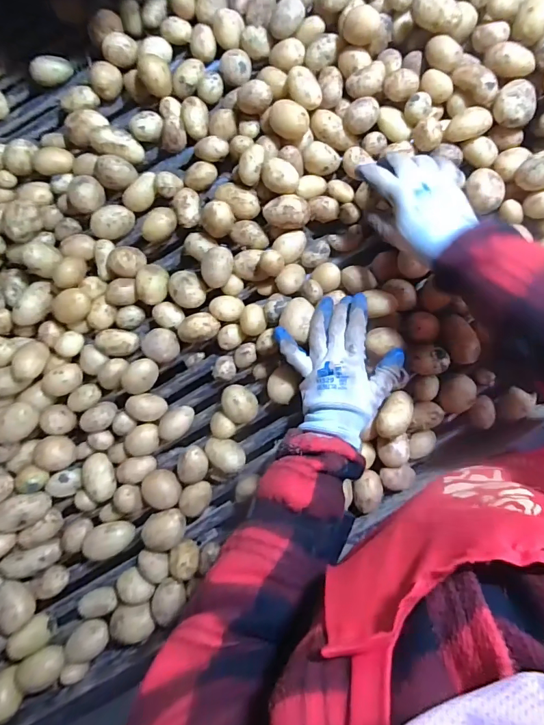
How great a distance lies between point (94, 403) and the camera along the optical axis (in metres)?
0.617

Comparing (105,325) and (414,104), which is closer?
(414,104)

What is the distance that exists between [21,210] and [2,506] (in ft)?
1.237

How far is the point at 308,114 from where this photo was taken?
49.2 centimetres

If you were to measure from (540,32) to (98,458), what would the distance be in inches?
30.95

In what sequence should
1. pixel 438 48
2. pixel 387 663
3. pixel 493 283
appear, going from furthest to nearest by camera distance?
pixel 438 48
pixel 493 283
pixel 387 663

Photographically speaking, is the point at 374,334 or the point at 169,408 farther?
the point at 169,408

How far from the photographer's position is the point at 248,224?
0.535 m

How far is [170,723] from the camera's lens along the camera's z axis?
0.317m

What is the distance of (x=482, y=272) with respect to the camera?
13.09 inches

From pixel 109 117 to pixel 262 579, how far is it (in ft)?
2.063

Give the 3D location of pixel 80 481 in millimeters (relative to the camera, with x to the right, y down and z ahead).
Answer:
(-247, 149, 626)

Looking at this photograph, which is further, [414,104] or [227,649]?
[414,104]

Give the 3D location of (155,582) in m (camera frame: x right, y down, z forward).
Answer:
(-0.140, 0.273, 0.606)

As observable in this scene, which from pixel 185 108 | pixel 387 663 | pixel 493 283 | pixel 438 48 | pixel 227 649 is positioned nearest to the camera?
pixel 387 663

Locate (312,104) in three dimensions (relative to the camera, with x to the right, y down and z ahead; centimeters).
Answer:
(5.2, -33.2, 47.7)

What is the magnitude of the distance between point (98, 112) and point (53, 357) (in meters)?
0.345

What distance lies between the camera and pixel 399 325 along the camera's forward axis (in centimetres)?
50.6

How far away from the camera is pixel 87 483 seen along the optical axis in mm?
616

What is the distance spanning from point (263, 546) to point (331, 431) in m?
0.129

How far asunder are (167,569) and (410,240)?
0.519m

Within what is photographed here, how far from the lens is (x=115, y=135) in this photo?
0.550 meters

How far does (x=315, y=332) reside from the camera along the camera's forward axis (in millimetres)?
493
